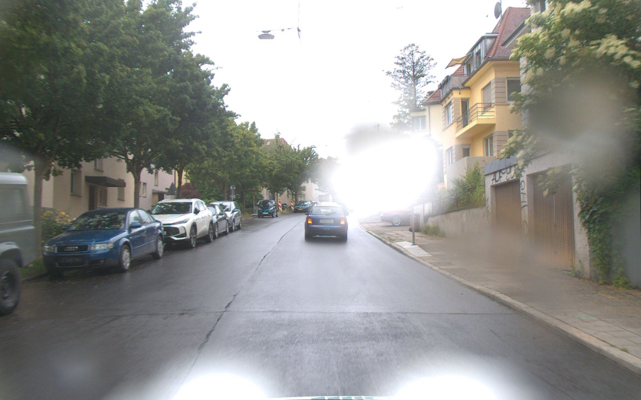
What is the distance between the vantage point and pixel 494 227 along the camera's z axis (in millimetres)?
16090

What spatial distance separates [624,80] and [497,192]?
731cm

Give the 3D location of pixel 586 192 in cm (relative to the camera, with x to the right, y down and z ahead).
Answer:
(513, -8, 1062)

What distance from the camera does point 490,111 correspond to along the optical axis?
1269 inches

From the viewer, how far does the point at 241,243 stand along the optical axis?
66.2 ft

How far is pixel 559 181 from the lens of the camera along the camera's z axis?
10162mm

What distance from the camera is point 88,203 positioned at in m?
25.3

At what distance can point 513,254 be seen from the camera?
1459cm

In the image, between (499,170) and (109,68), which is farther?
(499,170)

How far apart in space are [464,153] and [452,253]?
21161mm

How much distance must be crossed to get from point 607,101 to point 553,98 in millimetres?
1022

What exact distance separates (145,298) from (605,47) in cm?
828

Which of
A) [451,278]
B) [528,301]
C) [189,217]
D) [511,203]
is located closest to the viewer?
[528,301]

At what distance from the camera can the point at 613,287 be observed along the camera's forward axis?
9209 mm

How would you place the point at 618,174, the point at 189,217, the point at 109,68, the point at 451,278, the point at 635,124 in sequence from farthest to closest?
the point at 189,217 > the point at 109,68 > the point at 451,278 > the point at 618,174 > the point at 635,124

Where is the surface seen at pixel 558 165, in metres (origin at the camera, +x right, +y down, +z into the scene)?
(5.14, -0.67, 11.89)

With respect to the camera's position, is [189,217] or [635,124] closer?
[635,124]

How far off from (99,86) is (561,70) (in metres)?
10.5

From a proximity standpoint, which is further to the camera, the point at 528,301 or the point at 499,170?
the point at 499,170

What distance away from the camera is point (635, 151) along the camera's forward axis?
390 inches

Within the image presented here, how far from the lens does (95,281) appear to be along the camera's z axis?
11.3 meters

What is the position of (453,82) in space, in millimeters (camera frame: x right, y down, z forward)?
(8638, -7344, 36317)

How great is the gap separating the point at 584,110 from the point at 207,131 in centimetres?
1697
